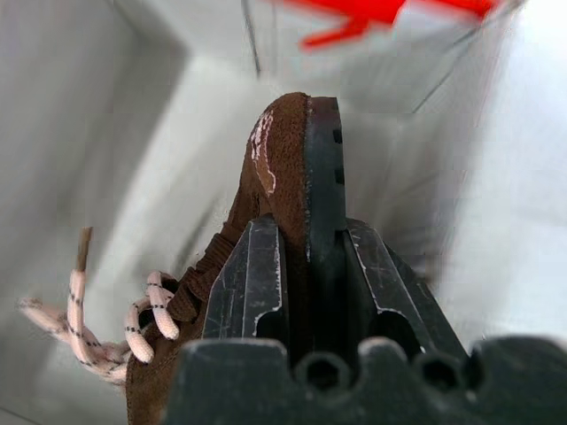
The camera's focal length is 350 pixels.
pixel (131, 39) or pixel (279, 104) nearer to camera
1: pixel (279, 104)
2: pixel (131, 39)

1

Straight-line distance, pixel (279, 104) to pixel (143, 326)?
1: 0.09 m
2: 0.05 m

1

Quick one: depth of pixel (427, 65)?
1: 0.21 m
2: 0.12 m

2

